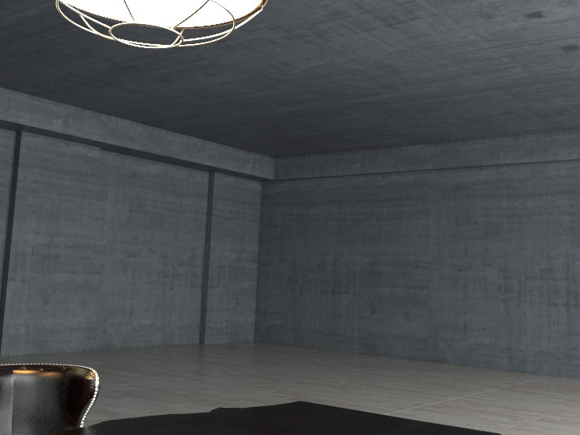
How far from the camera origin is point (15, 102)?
11.6m

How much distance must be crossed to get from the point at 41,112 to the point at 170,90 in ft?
8.17

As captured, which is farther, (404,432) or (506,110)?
(506,110)

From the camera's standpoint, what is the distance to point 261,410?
284 centimetres

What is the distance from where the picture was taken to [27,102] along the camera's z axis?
11751mm

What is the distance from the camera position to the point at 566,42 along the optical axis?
819 centimetres

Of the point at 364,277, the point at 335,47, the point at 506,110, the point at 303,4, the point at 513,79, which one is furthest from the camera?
the point at 364,277

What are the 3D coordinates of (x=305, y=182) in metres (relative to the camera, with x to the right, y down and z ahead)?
(0.36, -0.82, 16.43)

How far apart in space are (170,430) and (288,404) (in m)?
0.74

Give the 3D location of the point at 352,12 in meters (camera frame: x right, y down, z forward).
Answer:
(0.67, -2.21, 7.55)

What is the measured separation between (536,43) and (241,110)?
17.9 feet

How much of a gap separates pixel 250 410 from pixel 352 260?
1269 cm

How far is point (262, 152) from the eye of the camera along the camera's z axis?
53.1 feet

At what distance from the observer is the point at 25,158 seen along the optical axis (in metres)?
12.3

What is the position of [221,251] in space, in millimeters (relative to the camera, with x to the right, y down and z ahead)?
(-1547, 774, 16095)

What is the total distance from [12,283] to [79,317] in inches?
59.6

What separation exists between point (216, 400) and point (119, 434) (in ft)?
20.9

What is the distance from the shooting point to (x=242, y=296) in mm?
16630

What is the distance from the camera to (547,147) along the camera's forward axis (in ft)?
42.2

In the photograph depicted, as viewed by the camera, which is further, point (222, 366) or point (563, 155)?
point (563, 155)

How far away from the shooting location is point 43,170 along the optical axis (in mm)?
12566

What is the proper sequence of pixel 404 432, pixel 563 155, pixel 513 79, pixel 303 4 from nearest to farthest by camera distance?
pixel 404 432 → pixel 303 4 → pixel 513 79 → pixel 563 155

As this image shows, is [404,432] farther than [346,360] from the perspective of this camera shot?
No
